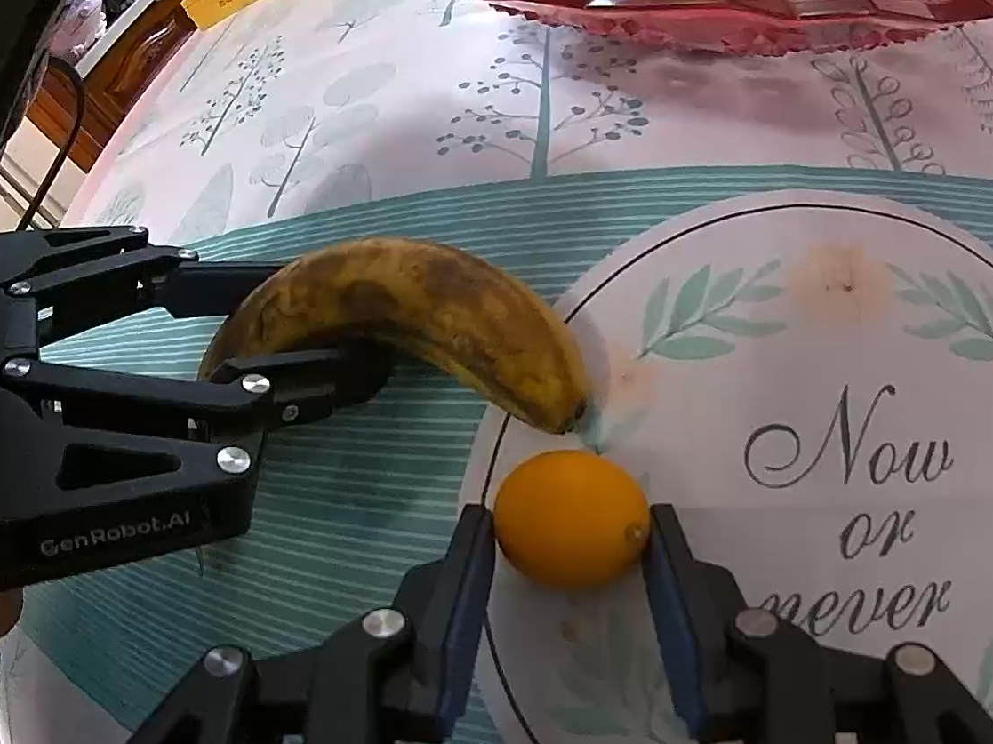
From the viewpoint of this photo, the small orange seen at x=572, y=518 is one hundred five millimetres away.
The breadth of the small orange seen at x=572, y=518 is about thirty-three millimetres.
